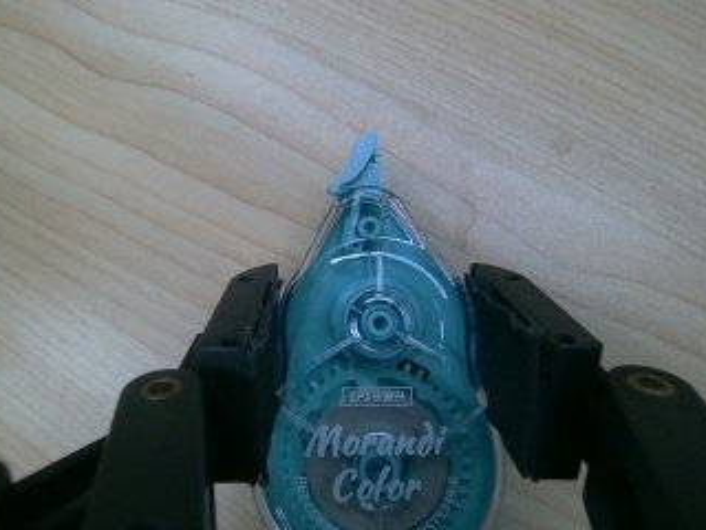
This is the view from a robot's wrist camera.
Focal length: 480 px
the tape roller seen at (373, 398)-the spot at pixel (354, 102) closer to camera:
tape roller seen at (373, 398)
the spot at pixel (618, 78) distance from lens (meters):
0.13
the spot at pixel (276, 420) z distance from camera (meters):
0.08
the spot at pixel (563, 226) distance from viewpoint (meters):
0.12
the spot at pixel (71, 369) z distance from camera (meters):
0.12
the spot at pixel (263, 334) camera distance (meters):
0.08
